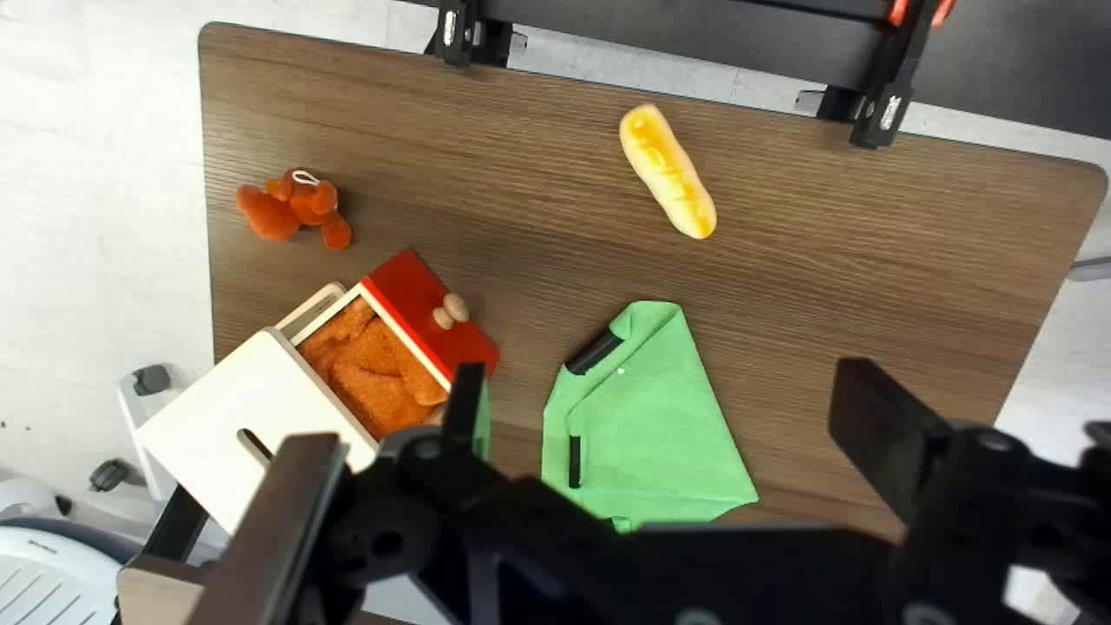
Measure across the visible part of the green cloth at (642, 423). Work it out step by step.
Real size ≈ 15.6 cm
Opposite edges: (541, 465), (714, 394)
Size in pixels = √((714 − 541)² + (465 − 394)²) = 187 px
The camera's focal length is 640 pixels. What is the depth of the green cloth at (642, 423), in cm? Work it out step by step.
Distance from the camera = focal length × real size ÷ size in pixels = 640 × 15.6 ÷ 187 = 53.4 cm
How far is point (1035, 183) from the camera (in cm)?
40.5
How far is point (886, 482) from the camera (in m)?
0.135
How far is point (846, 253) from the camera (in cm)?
44.0
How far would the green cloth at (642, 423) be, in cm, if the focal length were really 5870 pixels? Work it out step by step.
Distance from the camera = focal length × real size ÷ size in pixels = 5870 × 15.6 ÷ 187 = 489.7 cm
